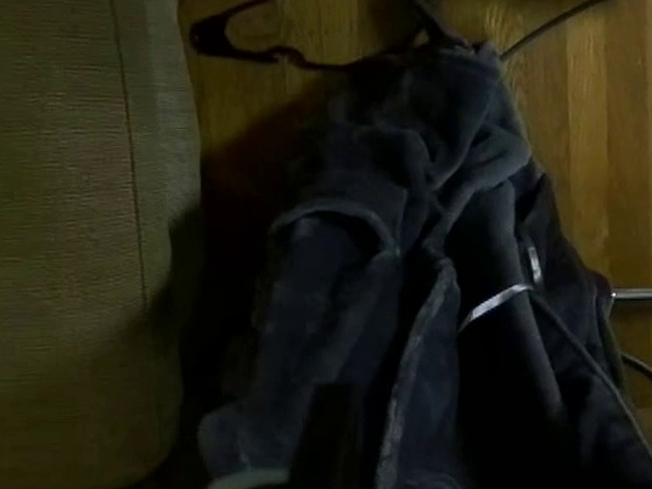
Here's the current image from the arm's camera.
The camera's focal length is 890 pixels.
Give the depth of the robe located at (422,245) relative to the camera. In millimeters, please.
961 mm.
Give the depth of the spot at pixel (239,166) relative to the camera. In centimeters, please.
119.9 cm.
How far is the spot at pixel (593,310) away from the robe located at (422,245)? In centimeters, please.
22.5 cm.
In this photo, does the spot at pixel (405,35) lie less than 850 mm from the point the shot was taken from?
No.
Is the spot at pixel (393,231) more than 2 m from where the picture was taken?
No.
